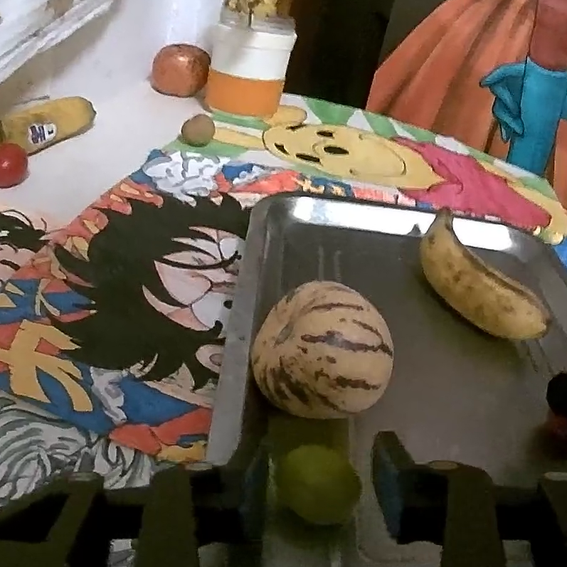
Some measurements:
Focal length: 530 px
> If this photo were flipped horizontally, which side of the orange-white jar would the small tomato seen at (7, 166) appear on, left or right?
right
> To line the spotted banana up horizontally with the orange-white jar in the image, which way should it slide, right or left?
left
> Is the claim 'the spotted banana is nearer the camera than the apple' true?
yes
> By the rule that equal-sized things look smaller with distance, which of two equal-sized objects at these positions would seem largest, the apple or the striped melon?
the striped melon
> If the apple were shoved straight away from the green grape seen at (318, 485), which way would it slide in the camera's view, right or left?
left
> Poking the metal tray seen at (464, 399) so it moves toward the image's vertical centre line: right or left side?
right
